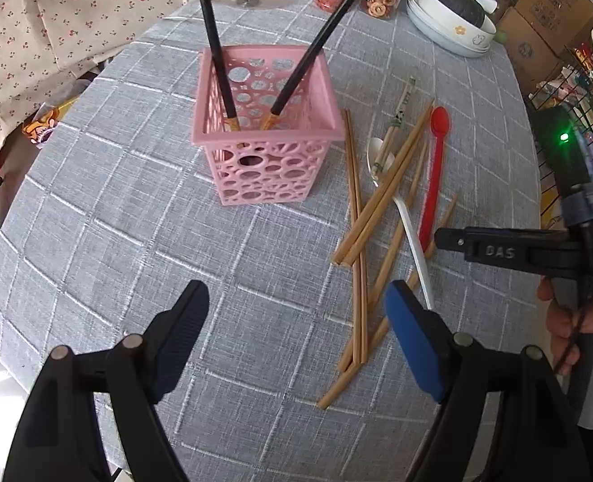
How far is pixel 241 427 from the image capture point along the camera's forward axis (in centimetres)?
17.8

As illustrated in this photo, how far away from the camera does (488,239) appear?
0.139m

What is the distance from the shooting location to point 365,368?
20.3 centimetres

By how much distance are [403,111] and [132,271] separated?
0.300 m

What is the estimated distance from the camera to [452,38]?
0.970ft

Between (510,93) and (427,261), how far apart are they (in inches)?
15.87

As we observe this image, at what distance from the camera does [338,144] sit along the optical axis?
247 millimetres

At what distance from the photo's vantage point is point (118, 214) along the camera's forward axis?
0.199 metres

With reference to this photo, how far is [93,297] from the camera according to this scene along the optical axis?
0.589 ft

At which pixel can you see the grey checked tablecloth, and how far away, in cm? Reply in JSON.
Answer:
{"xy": [128, 217], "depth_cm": 20.0}

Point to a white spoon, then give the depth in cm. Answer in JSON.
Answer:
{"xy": [412, 235], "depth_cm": 23.4}

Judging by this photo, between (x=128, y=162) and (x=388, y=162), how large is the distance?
23.8 centimetres

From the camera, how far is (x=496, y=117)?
1.007ft

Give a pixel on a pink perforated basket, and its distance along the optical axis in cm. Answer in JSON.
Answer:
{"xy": [263, 140], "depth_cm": 12.7}

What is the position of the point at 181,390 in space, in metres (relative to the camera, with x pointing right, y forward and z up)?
(-0.087, 0.178, -0.117)

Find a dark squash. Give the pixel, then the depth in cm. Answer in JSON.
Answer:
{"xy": [460, 2], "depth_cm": 24.3}

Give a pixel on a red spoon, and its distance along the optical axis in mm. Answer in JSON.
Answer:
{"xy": [434, 167], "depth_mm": 254}

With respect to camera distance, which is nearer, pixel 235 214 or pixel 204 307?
pixel 204 307

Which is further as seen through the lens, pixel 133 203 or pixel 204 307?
pixel 133 203

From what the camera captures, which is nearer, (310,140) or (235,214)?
(310,140)

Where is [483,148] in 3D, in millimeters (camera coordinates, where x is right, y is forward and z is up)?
(244, 284, 113)

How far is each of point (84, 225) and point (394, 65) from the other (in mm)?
394
